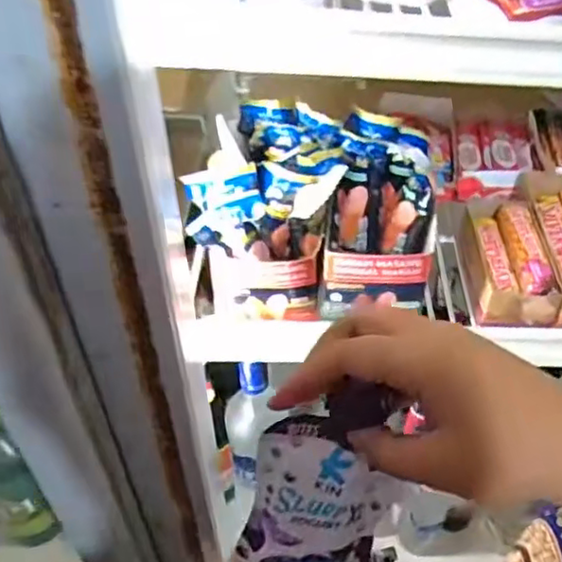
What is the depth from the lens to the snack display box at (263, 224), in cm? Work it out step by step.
Opposite edges: (263, 100), (263, 319)
True size across the line of sight ≈ 19.3 cm
Size in pixels = 319 − 100 = 219 px
Focal length ≈ 640 px
Depth = focal length × true size / size in pixels = 640 × 19.3 / 219 = 56.4 cm
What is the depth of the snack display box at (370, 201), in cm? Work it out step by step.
Opposite edges: (355, 109), (338, 317)
True size across the line of sight ≈ 18.6 cm
Size in pixels = √((355 − 338)² + (317 − 109)²) = 209 px
Depth = focal length × true size / size in pixels = 640 × 18.6 / 209 = 57.0 cm
